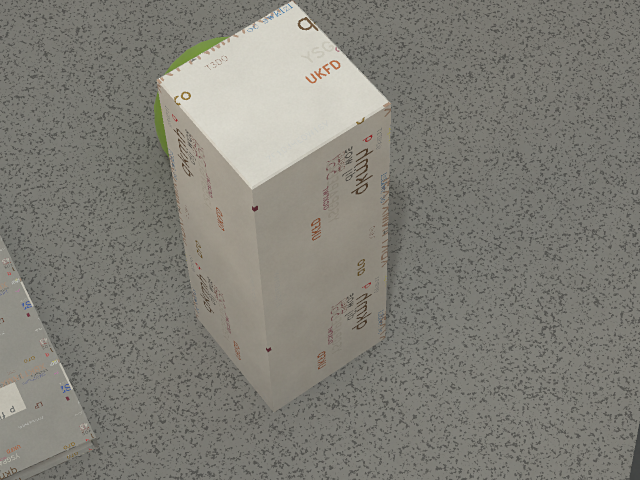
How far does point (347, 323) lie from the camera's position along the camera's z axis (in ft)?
2.635

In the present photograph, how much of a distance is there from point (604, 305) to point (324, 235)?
19.2 centimetres

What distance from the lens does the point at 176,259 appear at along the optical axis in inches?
34.28

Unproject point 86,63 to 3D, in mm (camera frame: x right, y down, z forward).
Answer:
(-127, -96, 937)

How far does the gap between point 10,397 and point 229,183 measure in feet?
0.669

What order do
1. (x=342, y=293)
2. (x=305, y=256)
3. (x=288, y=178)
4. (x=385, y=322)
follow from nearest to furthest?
(x=288, y=178)
(x=305, y=256)
(x=342, y=293)
(x=385, y=322)

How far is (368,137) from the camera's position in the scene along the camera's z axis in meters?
0.686

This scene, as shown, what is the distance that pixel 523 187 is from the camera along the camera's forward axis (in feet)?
2.918

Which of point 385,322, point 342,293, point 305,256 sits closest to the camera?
point 305,256

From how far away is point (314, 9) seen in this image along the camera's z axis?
95.4cm

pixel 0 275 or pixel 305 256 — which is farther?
pixel 0 275

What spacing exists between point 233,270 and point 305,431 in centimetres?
11.2

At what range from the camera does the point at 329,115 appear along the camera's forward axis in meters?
0.675

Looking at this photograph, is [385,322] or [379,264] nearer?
[379,264]

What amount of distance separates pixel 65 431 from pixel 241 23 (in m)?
0.264

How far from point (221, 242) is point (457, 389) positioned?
15.9 centimetres

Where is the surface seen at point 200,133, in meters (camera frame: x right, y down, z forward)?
(-0.047, -0.042, 0.675)

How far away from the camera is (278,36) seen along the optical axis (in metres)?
0.696

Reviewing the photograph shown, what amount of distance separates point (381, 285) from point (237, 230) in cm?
11.3

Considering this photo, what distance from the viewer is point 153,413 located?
2.708 feet

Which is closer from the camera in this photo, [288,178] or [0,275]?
[288,178]

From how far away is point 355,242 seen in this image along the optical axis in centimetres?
74.7

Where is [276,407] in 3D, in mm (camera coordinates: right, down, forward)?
(-21, 80, 821)
